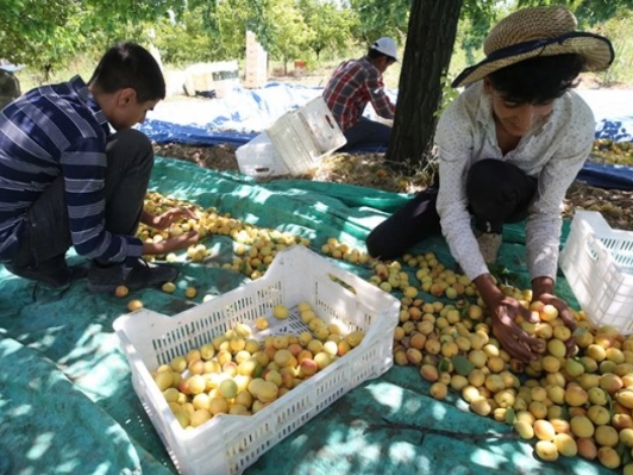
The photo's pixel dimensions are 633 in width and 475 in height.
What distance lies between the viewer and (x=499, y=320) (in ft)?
5.99

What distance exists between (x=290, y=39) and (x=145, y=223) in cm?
1653

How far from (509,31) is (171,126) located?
5058 millimetres

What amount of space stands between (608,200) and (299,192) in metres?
2.35

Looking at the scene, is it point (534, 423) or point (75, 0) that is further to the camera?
point (75, 0)

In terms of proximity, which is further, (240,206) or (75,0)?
(75,0)

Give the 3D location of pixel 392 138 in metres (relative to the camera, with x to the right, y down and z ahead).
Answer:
(0.67, -0.89, 3.98)

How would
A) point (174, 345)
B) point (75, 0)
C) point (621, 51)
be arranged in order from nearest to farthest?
point (174, 345), point (75, 0), point (621, 51)

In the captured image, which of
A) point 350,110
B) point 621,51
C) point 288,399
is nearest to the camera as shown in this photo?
point 288,399

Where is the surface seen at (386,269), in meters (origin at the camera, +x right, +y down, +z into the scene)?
(0.38, 0.18, 2.43)

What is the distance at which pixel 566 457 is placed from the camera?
149 centimetres

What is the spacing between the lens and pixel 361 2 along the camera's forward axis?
16.6 feet

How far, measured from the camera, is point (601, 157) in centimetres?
435

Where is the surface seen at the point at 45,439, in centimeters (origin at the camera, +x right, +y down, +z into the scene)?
(-90, 67, 140)

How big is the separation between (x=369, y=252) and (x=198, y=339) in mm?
1195

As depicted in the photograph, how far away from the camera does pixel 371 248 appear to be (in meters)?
2.64

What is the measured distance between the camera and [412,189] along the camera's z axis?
3725mm

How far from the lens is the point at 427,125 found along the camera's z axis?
150 inches

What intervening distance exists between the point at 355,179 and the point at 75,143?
2.59 metres

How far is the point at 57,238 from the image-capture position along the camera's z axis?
212 centimetres

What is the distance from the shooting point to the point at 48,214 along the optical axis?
2029 mm

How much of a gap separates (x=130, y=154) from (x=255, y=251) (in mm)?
893

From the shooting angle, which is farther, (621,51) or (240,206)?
(621,51)
